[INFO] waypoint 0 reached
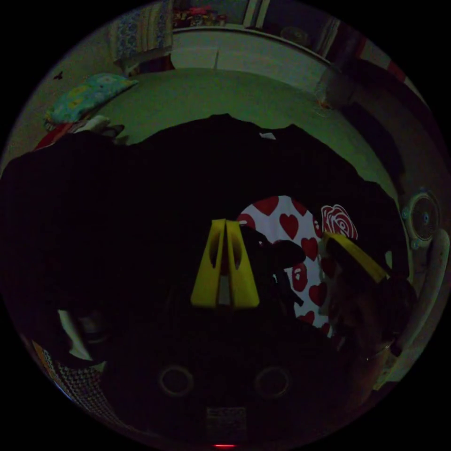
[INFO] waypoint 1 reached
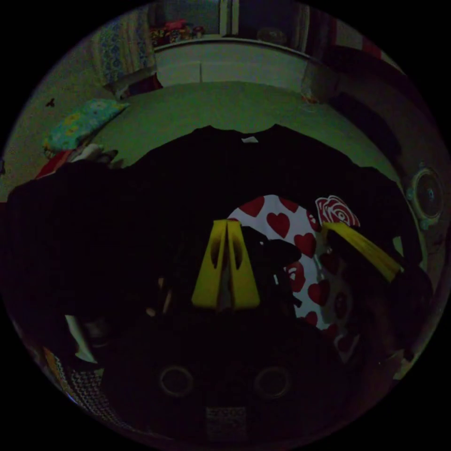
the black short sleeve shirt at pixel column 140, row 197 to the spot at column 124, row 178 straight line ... 11.8 cm.
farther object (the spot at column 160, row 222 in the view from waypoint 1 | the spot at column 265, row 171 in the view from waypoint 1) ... The spot at column 265, row 171 in the view from waypoint 1.
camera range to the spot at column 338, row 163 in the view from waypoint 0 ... 37.9 cm.
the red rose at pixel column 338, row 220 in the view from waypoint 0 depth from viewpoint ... 31.9 cm.
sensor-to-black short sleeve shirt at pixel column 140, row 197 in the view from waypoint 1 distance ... 30.0 cm.
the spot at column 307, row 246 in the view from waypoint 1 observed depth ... 27.3 cm.
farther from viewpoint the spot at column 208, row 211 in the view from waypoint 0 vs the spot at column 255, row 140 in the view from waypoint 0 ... The spot at column 255, row 140 in the view from waypoint 0.
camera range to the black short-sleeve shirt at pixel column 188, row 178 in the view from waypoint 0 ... 28.7 cm.
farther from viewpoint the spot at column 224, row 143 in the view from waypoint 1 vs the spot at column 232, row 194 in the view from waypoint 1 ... The spot at column 224, row 143 in the view from waypoint 1.
